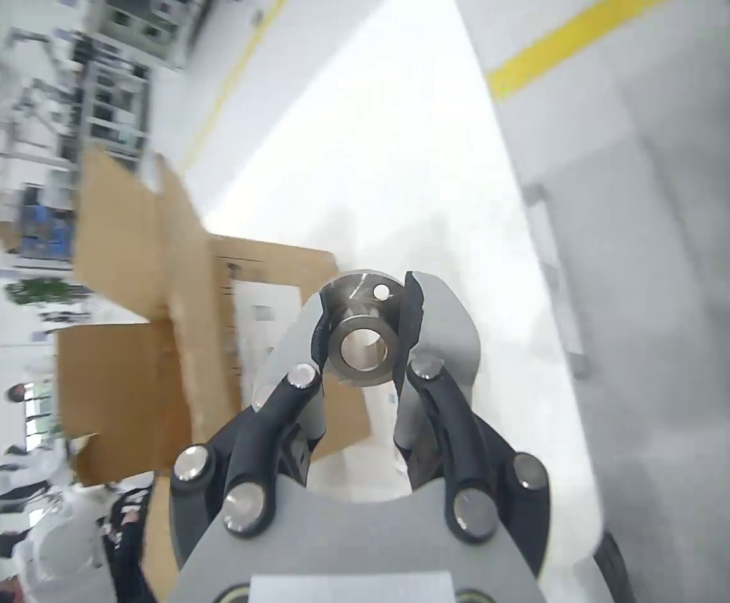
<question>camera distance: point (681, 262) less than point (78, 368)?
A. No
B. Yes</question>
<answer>A</answer>
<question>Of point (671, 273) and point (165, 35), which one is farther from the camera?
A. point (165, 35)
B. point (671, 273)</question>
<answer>A</answer>
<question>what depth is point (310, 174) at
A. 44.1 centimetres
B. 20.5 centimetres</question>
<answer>A</answer>
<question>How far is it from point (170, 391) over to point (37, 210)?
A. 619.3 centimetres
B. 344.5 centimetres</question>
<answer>A</answer>
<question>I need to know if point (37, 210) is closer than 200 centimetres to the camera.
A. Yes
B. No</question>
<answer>B</answer>
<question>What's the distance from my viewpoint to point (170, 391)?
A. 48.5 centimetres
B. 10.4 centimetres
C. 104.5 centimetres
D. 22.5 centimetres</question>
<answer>A</answer>
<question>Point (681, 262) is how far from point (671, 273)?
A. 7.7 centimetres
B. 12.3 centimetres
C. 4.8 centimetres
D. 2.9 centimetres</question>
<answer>D</answer>
